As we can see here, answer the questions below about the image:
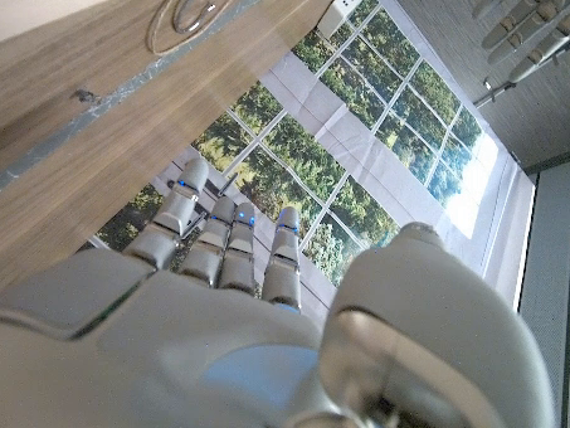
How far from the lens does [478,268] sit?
0.790 metres

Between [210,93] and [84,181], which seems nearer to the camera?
[84,181]

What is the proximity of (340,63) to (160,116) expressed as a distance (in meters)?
0.616

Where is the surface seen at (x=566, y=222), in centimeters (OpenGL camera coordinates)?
(146.9, -4.3, -152.1)

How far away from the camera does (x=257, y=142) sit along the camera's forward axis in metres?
0.585

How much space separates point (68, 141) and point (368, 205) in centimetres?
59.0

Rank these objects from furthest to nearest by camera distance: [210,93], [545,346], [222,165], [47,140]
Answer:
[545,346] > [222,165] > [210,93] > [47,140]

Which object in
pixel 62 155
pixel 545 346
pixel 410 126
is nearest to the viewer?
pixel 62 155

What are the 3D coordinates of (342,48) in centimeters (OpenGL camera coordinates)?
(16.0, 42.8, -80.8)

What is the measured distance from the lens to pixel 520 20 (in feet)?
1.020

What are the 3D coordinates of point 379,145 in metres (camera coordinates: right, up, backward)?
(0.246, 0.165, -0.752)

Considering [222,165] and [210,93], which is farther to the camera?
[222,165]

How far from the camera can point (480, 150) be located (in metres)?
0.945

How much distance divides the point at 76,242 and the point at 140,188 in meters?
0.116

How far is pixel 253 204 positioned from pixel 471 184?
0.717 metres

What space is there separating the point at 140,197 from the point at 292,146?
32.8 centimetres

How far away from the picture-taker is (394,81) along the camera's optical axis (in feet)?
2.822

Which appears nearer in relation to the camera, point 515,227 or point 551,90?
point 515,227

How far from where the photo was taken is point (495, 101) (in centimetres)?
179.6

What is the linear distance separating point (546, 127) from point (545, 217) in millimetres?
530

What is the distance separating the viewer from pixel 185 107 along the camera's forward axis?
0.366 m

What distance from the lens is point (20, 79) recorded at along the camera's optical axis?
142 millimetres

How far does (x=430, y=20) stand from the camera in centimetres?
170.1
